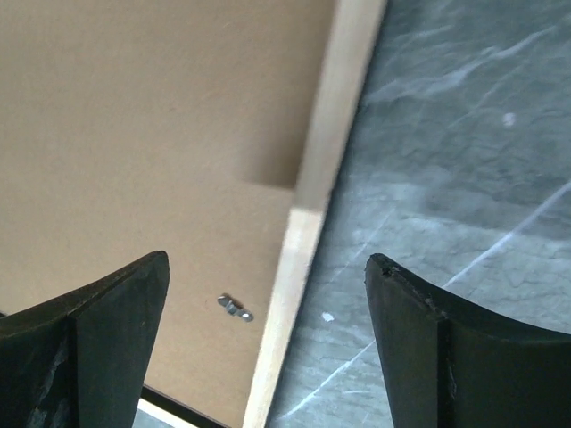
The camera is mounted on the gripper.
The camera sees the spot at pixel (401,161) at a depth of 16.3 centimeters.
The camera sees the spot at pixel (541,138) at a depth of 14.2 centimeters.
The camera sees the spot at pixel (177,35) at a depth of 17.1 centimeters.
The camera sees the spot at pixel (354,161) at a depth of 17.0 centimeters.
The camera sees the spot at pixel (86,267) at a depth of 27.1 centimeters.
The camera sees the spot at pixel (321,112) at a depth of 15.9 centimeters.
